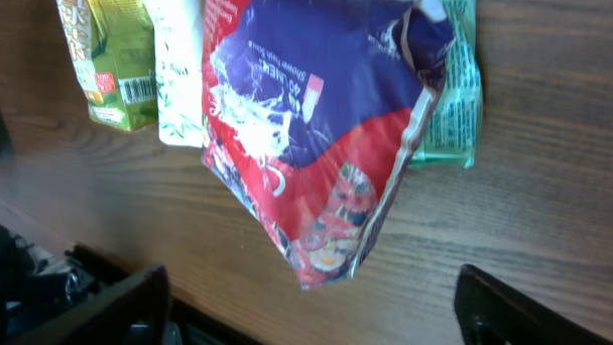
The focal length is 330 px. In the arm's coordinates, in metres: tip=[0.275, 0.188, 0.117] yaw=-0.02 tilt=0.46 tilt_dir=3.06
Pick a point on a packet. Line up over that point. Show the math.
Packet: pixel (324, 69)
Where the gripper would land: (354, 218)
Gap right in the picture ~ -0.015 m
Gap up in the picture ~ 0.055 m
Picture right, in the arm's axes = (cos(yaw), sin(yaw)) = (cos(-0.02), sin(-0.02)) = (1.000, -0.020)
Picture up, in the arm's axes = (-sin(yaw), cos(yaw)) = (0.020, 1.000)
Move = gap right * picture right + gap up * picture up = -0.015 * (1.000, -0.020) + 0.055 * (0.020, 1.000) = (-0.014, 0.055) m
Goal = tip + move = (0.275, 0.188) + (-0.014, 0.055) = (0.261, 0.243) m
Length of the move = sqrt((-0.014)**2 + 0.055**2) = 0.057 m
Lined up before the move (within 0.02 m)? 0.057 >= 0.02, so no
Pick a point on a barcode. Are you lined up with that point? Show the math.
Barcode: pixel (137, 88)
Where the gripper would land: (354, 218)
Gap right in the picture ~ -0.206 m
Gap up in the picture ~ 0.022 m
Picture right, in the arm's axes = (cos(yaw), sin(yaw)) = (cos(-0.02), sin(-0.02)) = (1.000, -0.020)
Picture up, in the arm's axes = (-sin(yaw), cos(yaw)) = (0.020, 1.000)
Move = gap right * picture right + gap up * picture up = -0.206 * (1.000, -0.020) + 0.022 * (0.020, 1.000) = (-0.206, 0.026) m
Goal = tip + move = (0.275, 0.188) + (-0.206, 0.026) = (0.069, 0.214) m
Length of the move = sqrt((-0.206)**2 + 0.026**2) = 0.208 m
Lined up (within 0.02 m)? 0.208 >= 0.02, so no
